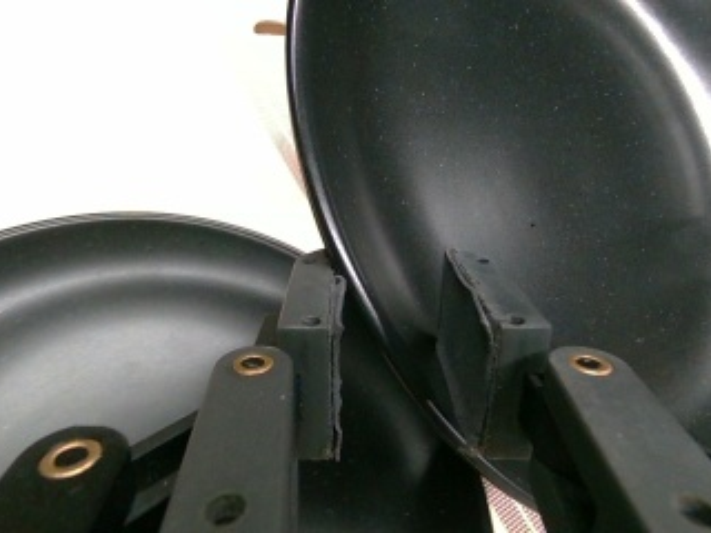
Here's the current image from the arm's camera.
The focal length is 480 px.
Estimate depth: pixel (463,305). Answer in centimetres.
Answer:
9.0
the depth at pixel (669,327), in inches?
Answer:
6.6
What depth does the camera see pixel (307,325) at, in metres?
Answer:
0.075
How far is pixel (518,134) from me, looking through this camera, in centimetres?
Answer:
16.9
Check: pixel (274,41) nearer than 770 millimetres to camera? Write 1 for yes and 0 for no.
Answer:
1
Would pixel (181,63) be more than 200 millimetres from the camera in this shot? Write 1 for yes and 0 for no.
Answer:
1
